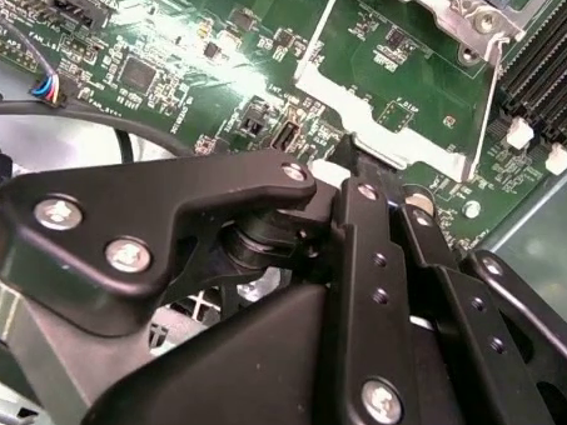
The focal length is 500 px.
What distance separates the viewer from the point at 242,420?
0.207ft

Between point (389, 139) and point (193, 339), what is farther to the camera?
point (389, 139)

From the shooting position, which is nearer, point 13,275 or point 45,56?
point 13,275

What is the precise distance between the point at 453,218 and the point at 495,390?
0.15 m

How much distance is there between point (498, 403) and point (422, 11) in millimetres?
138

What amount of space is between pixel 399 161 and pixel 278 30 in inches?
2.74

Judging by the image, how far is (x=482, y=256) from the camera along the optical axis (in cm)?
12.3

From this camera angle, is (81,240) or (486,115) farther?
(486,115)

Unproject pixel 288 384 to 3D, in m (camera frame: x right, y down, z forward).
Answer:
(0.001, 0.024, 0.070)

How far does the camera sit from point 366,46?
0.18 metres

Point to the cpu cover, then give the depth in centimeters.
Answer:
(324, 84), 18.5 centimeters

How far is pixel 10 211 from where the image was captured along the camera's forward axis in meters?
0.07

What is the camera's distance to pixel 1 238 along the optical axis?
2.81 inches

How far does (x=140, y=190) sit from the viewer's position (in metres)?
0.09

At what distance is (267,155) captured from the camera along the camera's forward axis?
12.0 cm

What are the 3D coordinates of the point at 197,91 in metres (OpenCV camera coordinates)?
(-0.033, -0.046, 0.191)

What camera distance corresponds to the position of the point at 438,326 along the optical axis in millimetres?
96

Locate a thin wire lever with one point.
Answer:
[486, 114]

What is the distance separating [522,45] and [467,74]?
0.02m
